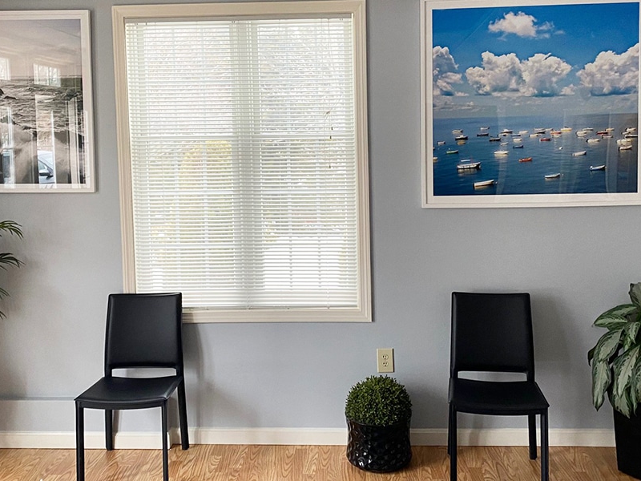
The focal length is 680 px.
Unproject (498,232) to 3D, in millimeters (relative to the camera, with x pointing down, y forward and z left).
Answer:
(-36, 3188, -837)

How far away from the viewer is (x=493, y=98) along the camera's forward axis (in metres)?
3.11

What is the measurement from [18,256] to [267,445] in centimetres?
152

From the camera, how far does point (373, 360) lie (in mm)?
3282

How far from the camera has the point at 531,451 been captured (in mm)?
3099

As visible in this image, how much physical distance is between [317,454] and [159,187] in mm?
1474

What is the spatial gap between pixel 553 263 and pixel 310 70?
1454mm

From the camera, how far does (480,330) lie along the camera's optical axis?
121 inches

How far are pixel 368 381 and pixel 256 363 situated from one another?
1.89 feet

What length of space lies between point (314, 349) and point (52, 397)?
4.34 ft

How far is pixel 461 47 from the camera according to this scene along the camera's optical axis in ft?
10.2

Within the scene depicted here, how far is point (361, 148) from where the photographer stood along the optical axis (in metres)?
3.17

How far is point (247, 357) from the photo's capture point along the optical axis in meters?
3.32

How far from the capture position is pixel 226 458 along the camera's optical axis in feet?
10.5

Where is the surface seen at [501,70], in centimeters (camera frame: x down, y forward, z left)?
(-78, 310, -83)

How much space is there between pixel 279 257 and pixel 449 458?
1205 millimetres

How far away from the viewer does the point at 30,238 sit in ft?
11.0

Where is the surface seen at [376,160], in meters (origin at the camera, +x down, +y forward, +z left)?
(-0.37, 3.19, -0.27)
